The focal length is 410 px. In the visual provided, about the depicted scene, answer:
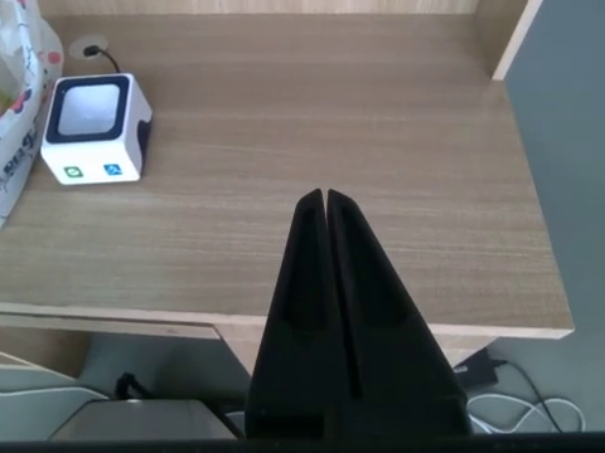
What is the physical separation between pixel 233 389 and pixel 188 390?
109mm

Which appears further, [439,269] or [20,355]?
[20,355]

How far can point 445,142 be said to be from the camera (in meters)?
0.490

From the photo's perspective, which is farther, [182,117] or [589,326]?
[589,326]

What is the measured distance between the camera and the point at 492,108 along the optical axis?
517 mm

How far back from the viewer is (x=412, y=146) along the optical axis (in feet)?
1.597

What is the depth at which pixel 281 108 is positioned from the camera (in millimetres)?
513

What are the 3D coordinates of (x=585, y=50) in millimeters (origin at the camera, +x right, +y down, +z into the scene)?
(1163, -725, 1722)

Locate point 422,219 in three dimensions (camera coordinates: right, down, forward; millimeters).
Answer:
(126, -7, 436)

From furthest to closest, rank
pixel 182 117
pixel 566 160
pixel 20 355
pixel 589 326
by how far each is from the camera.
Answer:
pixel 566 160, pixel 589 326, pixel 20 355, pixel 182 117

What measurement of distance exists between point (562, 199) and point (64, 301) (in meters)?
1.432

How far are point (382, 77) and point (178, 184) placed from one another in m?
0.300

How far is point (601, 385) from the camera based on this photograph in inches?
41.01

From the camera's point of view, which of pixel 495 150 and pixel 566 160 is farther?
pixel 566 160

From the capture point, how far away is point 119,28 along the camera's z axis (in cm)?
60.1

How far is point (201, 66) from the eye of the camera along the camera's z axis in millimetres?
552

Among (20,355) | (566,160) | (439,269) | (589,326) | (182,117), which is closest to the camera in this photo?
(439,269)

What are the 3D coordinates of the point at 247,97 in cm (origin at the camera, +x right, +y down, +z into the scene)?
(-7.0, -16.5, 52.2)

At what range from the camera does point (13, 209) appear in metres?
0.432

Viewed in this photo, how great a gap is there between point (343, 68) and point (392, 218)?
237mm

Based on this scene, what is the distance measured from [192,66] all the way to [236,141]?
15.3 cm

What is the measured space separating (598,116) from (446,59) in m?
1.316

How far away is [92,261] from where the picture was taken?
0.404m
